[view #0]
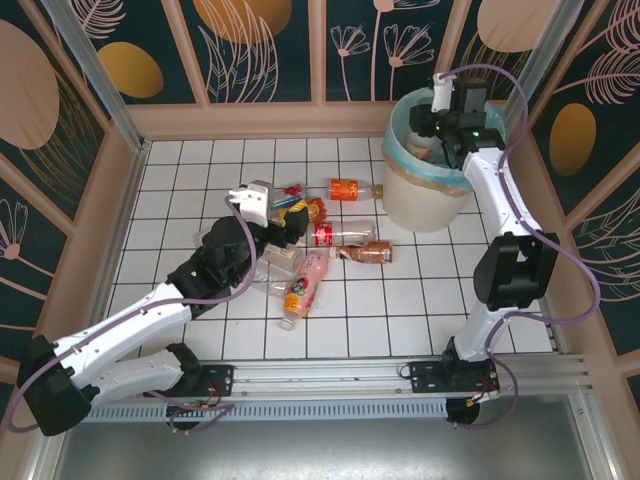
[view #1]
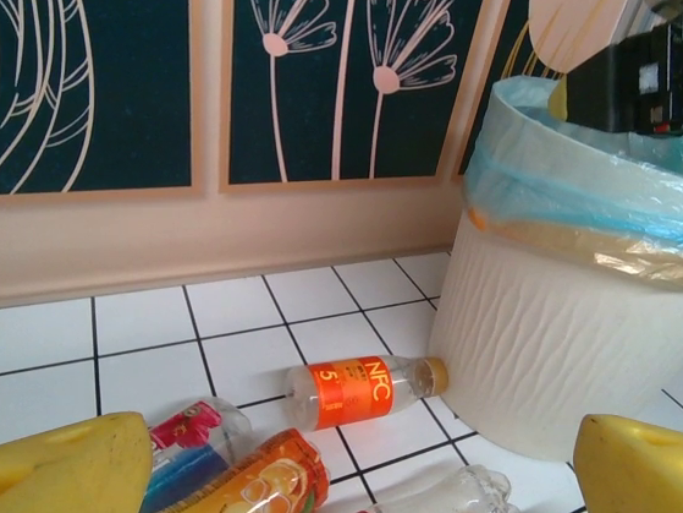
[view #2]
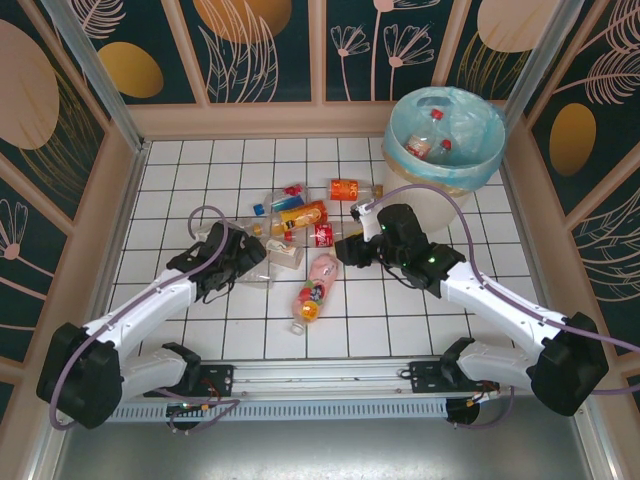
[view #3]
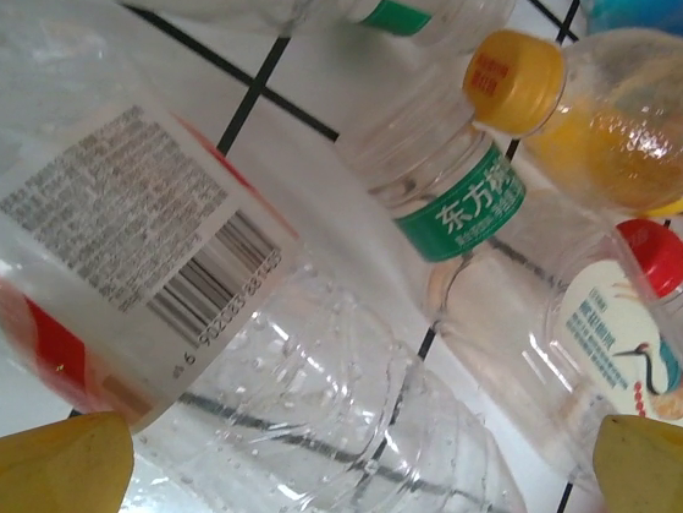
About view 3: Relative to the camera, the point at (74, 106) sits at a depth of 142 millimetres.
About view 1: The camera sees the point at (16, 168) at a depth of 491 millimetres.
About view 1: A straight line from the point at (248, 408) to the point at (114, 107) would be 330 millimetres long.
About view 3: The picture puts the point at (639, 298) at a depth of 145 millimetres.
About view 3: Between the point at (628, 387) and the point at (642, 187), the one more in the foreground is the point at (628, 387).
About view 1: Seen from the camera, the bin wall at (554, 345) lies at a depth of 375 millimetres.
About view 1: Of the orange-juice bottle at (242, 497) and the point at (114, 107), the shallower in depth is the orange-juice bottle at (242, 497).
